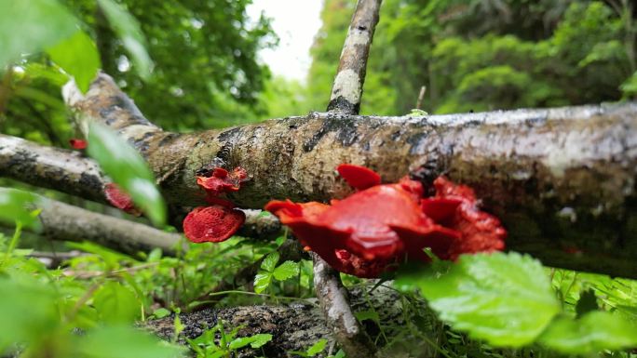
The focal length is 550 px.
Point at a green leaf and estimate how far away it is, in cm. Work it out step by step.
Location: (494, 298)
Endpoints: (417, 285), (559, 309)
Size in pixels = √((559 − 417)² + (309 − 285)²) = 144 px
True size ≈ 5.0 cm
Depth = focal length × true size ÷ size in pixels = 550 × 5.0 ÷ 144 = 19.1 cm
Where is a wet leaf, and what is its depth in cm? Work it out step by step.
Location: (127, 170)
Endpoints: (90, 124), (165, 221)
Size in pixels = √((165 − 90)² + (221 − 124)²) = 123 px
True size ≈ 3.4 cm
Depth = focal length × true size ÷ size in pixels = 550 × 3.4 ÷ 123 = 15.2 cm
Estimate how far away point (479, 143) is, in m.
0.24
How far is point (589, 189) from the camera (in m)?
0.21
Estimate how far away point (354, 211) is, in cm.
21.3
